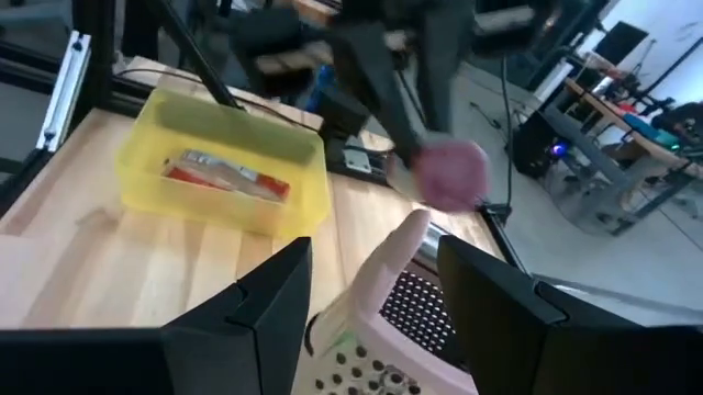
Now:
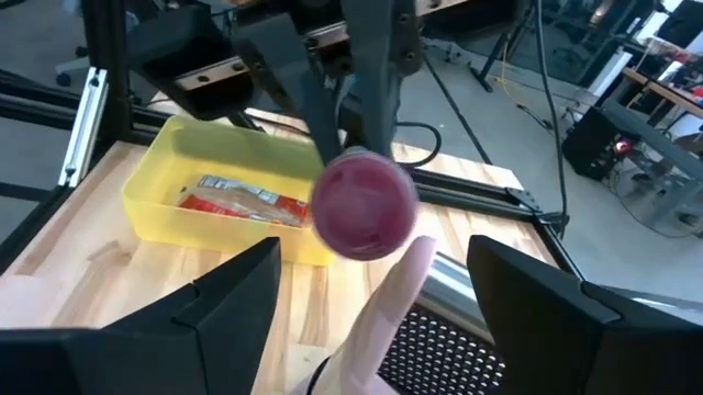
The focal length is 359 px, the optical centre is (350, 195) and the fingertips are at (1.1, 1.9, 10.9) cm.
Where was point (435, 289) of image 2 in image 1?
[422, 251]
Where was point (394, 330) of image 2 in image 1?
[395, 279]
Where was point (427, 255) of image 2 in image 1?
[423, 226]
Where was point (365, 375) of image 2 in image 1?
[372, 311]
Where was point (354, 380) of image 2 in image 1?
[362, 316]
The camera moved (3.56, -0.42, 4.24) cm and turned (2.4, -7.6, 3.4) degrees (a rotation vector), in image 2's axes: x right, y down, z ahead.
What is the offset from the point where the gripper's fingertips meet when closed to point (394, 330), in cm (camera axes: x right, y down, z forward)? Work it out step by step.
Match in image 1: (395, 279)
Lens distortion: small
With the camera's turn undone = (395, 279) rotated by (-2.4, 7.6, -3.4) degrees = (451, 293)
Shift in x = 451 - 394 = 57 px
Pixels from centre = 451 - 350 = 101 px
Depth = (focal length * move right - pixels from centre * move ahead) / shift = (359 * 3.56 - 101 * 4.24) / 57 = (1278.04 - 428.24) / 57 = 849.8 / 57 = 14.9 cm
Right of the camera = (x - centre x) * depth / focal length = (394 - 350) * 14.9 / 359 = 1.8 cm
Down from the camera = (y - centre y) * depth / focal length = (330 - 195) * 14.9 / 359 = 5.6 cm
Offset = (right, down, depth) - fingertips = (1.8, 5.6, 14.9) - (1.1, 1.9, 10.9) = (0.7, 3.7, 4.0) cm
Is that point where the fingertips would close? no
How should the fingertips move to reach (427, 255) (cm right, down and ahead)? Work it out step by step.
Match in image 1: (423, 226)
Lens distortion: small
With the camera's turn undone = (423, 226) rotated by (-2.4, 7.6, -3.4) degrees = (477, 237)
Shift in x = 477 - 427 = 50 px
Pixels from centre = 477 - 350 = 127 px
Depth = (focal length * move right - pixels from centre * move ahead) / shift = (359 * 3.56 - 127 * 4.24) / 50 = (1278.04 - 538.48) / 50 = 739.56 / 50 = 14.8 cm
Right of the camera = (x - centre x) * depth / focal length = (427 - 350) * 14.8 / 359 = 3.2 cm
Down from the camera = (y - centre y) * depth / focal length = (255 - 195) * 14.8 / 359 = 2.5 cm
Offset = (right, down, depth) - fingertips = (3.2, 2.5, 14.8) - (1.1, 1.9, 10.9) = (2.1, 0.6, 3.9) cm
Is that point where the fingertips would close? no
